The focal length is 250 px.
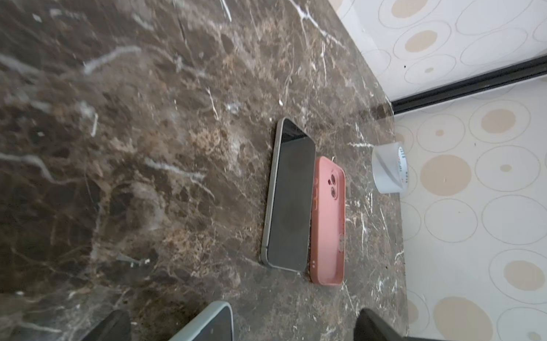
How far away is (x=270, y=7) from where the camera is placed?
293mm

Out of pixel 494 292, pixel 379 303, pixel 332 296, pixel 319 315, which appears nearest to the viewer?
pixel 319 315

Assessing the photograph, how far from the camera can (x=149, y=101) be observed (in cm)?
15.5

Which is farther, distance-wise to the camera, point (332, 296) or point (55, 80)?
point (332, 296)

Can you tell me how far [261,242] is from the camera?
0.227 m

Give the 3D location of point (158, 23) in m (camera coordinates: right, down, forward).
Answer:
(-0.082, -0.097, 0.169)

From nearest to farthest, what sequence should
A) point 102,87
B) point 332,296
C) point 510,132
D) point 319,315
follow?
point 102,87 → point 319,315 → point 332,296 → point 510,132

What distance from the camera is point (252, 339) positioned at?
0.655 feet

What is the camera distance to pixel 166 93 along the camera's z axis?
167 mm

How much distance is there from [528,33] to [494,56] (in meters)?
0.062

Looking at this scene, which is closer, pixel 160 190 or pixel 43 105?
pixel 43 105

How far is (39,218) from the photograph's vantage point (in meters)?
0.100

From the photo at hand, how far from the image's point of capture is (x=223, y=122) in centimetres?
20.8

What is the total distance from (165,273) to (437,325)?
746 millimetres

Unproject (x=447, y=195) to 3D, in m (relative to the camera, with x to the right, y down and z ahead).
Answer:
(0.443, 0.065, 0.705)

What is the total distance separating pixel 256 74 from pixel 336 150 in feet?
0.633

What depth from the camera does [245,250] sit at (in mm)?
208

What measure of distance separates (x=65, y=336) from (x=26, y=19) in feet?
0.478

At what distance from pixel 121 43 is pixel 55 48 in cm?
3.7

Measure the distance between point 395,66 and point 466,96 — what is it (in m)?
0.219

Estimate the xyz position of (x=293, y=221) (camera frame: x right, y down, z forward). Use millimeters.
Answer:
(19, 51, 261)

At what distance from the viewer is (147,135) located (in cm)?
15.1

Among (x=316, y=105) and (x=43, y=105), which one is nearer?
(x=43, y=105)
